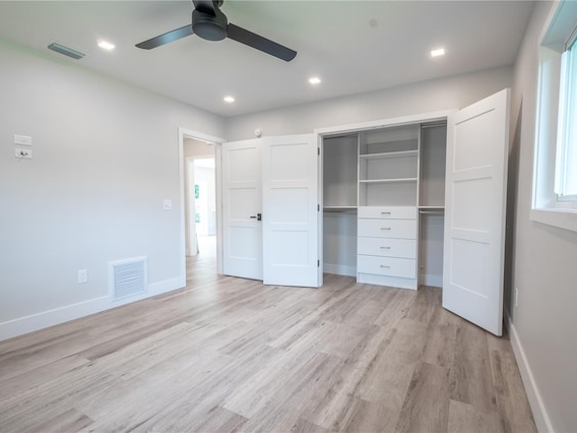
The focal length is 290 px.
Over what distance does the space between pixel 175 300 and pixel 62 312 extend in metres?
1.09

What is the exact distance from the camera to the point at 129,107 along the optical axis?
3.36 metres

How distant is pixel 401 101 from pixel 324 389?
331 cm

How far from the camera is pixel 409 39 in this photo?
256cm

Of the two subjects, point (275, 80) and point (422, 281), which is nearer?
point (275, 80)

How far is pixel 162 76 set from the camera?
3.20 metres

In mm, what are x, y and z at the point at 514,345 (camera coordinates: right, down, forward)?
(1705, 972, 2281)

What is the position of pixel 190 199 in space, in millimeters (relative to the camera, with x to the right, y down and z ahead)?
(-2214, -378, 6505)

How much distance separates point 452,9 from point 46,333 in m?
4.26

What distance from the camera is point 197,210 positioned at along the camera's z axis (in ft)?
35.4

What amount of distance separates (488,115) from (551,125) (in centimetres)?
90

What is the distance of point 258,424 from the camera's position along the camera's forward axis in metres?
1.51

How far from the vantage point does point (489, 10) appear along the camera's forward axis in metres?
2.20

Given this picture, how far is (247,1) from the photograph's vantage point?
2035 mm

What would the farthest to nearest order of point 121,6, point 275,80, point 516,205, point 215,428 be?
point 275,80 → point 516,205 → point 121,6 → point 215,428

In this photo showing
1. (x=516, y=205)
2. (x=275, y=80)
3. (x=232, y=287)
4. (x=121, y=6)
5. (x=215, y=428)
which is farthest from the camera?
(x=232, y=287)

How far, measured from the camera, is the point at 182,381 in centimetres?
187

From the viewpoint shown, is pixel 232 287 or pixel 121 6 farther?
pixel 232 287

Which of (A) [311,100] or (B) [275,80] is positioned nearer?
(B) [275,80]

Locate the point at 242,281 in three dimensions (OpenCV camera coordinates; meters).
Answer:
(-0.70, 0.96, 4.36)

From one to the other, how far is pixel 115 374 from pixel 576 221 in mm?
2608

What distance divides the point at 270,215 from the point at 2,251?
281 centimetres

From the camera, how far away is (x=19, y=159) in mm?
2516
